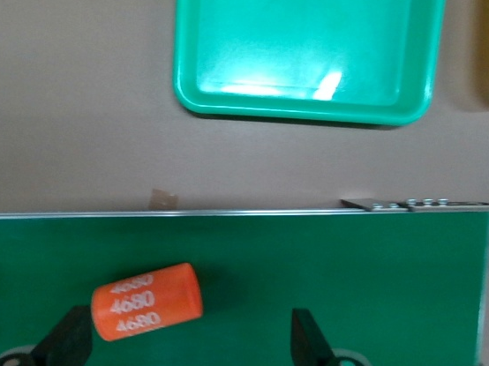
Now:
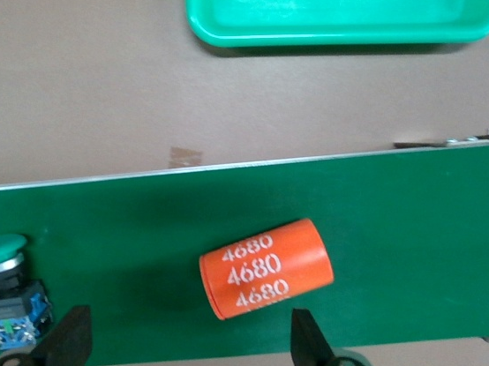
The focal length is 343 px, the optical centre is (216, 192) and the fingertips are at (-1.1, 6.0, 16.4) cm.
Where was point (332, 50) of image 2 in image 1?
[293, 120]
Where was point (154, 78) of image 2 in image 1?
[141, 130]
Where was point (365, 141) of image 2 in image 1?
[316, 196]
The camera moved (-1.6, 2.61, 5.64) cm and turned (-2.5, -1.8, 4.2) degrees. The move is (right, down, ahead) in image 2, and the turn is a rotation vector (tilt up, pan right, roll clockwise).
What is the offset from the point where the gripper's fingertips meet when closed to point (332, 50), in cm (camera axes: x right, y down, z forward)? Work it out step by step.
Same point in image 1: (293, 120)
Lens distortion: small
Corrected for the turn = (293, 120) rotated by (2.5, 1.8, -4.2) degrees = (299, 98)
Disparity in y = 98 − 50 = 48 px
Pixels from centre = 98 − 192 = -94 px
Depth = (focal length × move down − pixels from centre × move ahead) / disparity = (343 × 2.61 − (-94) × 5.64) / 48 = (895.23 − (-530.16)) / 48 = 1425.39 / 48 = 29.7 cm
Right of the camera ≈ 10.1 cm
Down from the camera ≈ -12.4 cm
From the fingertips = (right, down, depth) − fingertips = (10.1, -12.4, 29.7) − (-1.1, 6.0, 16.4) = (11.2, -18.4, 13.3) cm
Between the fingers? no
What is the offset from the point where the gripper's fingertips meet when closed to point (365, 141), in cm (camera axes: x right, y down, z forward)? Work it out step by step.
Same point in image 1: (316, 196)
Lens distortion: small
Corrected for the turn = (316, 196) rotated by (2.5, 1.8, -4.2) degrees = (327, 173)
Disparity in x = 327 − 365 = -38 px
Pixels from centre = 327 − 216 = 111 px
Depth = (focal length × move right − pixels from centre × move ahead) / disparity = (343 × (-1.6) − 111 × 5.64) / (-38) = (-548.8 − 626.04) / (-38) = -1174.84 / (-38) = 30.9 cm
Right of the camera = (x − centre x) × depth / focal length = (365 − 216) × 30.9 / 343 = 13.4 cm
Down from the camera = (y − centre y) × depth / focal length = (141 − 192) × 30.9 / 343 = -4.6 cm
From the fingertips = (right, down, depth) − fingertips = (13.4, -4.6, 30.9) − (-1.1, 6.0, 16.4) = (14.5, -10.6, 14.5) cm
Between the fingers? no
